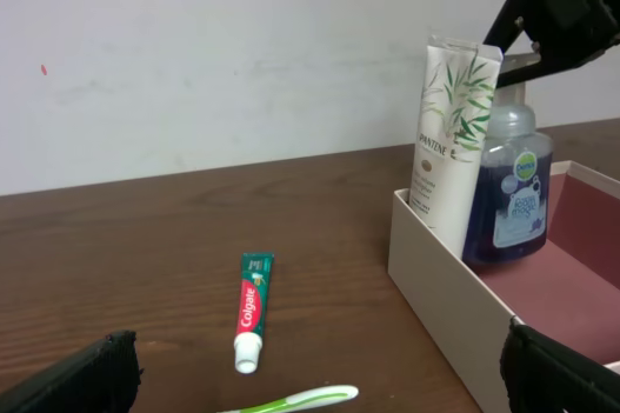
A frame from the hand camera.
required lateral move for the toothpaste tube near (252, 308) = left
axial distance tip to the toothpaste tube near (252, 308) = 18 cm
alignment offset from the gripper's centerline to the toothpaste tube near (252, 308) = left: 5 cm, down: 14 cm
